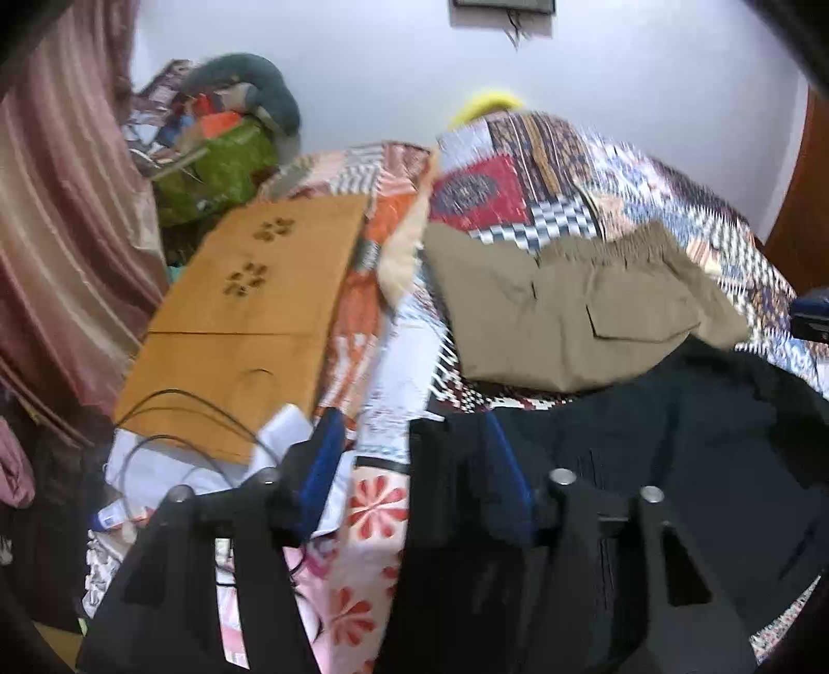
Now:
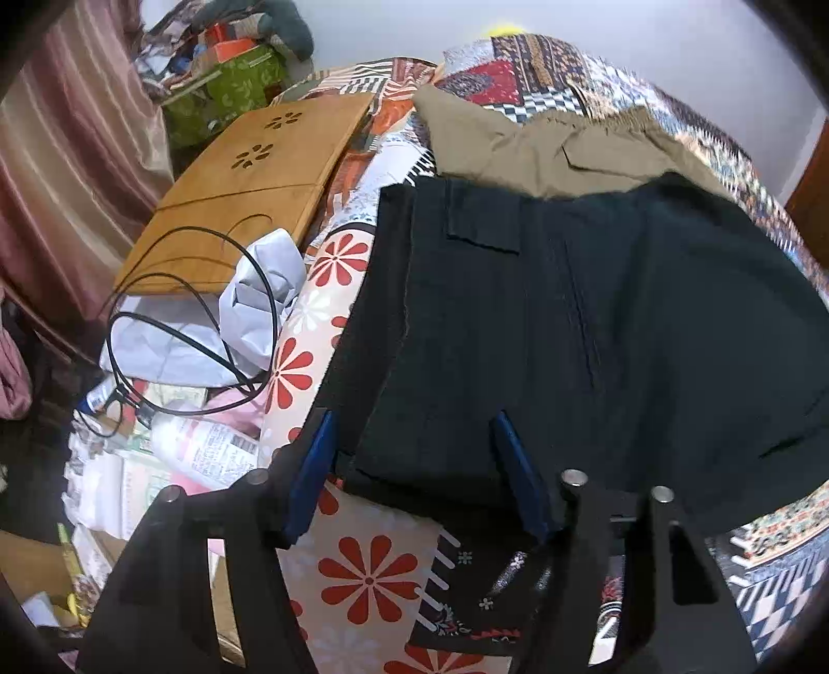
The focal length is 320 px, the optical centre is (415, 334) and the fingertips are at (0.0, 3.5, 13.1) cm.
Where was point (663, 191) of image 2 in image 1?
[687, 360]
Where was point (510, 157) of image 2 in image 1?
[534, 328]
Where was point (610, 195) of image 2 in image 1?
[637, 383]
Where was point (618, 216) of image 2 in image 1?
[646, 407]
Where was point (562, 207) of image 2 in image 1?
[591, 410]
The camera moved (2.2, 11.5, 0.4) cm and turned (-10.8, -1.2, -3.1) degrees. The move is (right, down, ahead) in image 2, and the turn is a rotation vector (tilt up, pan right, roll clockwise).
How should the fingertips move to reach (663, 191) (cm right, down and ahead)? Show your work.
Same point in image 1: (687, 360)
Lens distortion: too large to triangulate
Estimated depth ≈ 17.6 cm
Right of the camera ≈ 19.7 cm
Down from the camera ≈ -11.4 cm
Offset = (right, down, depth) − fingertips = (19.7, -11.4, 17.6) − (0.0, 3.5, 13.1) = (19.7, -14.9, 4.5) cm
Between the fingers? no
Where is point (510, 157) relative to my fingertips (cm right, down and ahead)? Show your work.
Same point in image 1: (534, 328)
Lens distortion: too large to triangulate
Estimated depth ≈ 23.7 cm
Right of the camera ≈ 8.2 cm
Down from the camera ≈ -15.3 cm
Offset = (right, down, depth) − fingertips = (8.2, -15.3, 23.7) − (0.0, 3.5, 13.1) = (8.2, -18.8, 10.6) cm
Between the fingers? no
